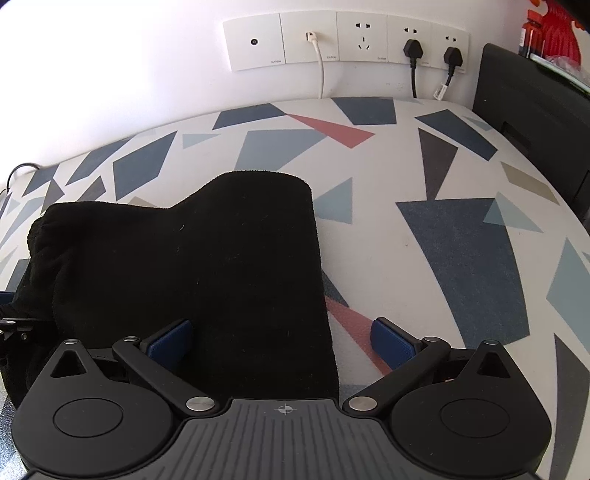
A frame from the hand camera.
**Question:** Which lies at a shorter distance from the camera: the spot at pixel column 444, row 283 or the spot at pixel column 270, row 300? Answer in a sentence.
**Answer:** Between the spot at pixel column 270, row 300 and the spot at pixel column 444, row 283, the nearer to the camera turns out to be the spot at pixel column 270, row 300.

**Question:** distance from camera to the spot at pixel column 142, row 453? Answer in a sentence.
**Answer:** The camera sees the spot at pixel column 142, row 453 at a depth of 3.7 cm.

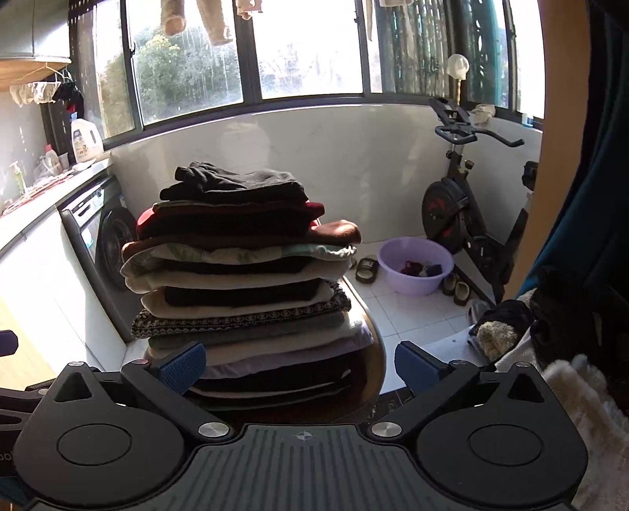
**Question:** Which lies at a shorter distance from the camera: the spot at pixel column 306, row 135 or the spot at pixel column 186, row 320? Answer in a sentence.
**Answer:** Between the spot at pixel column 186, row 320 and the spot at pixel column 306, row 135, the nearer to the camera turns out to be the spot at pixel column 186, row 320.

**Question:** distance from camera to the spot at pixel column 287, row 79? Answer in a sentence.
**Answer:** The camera sees the spot at pixel column 287, row 79 at a depth of 155.5 cm.

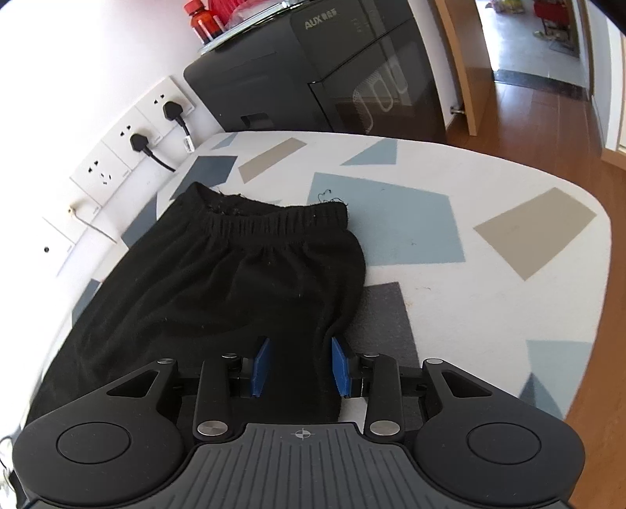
**Question:** Which lies at a shorter distance from the camera: the spot at pixel column 143, row 185 or the spot at pixel column 353, row 171? Answer in a sentence.
**Answer:** Between the spot at pixel column 353, row 171 and the spot at pixel column 143, row 185, the nearer to the camera turns out to be the spot at pixel column 353, row 171.

**Question:** distance from camera to the spot at pixel column 372, row 242? Answer in a sentence.
**Answer:** The camera sees the spot at pixel column 372, row 242 at a depth of 18.8 cm.

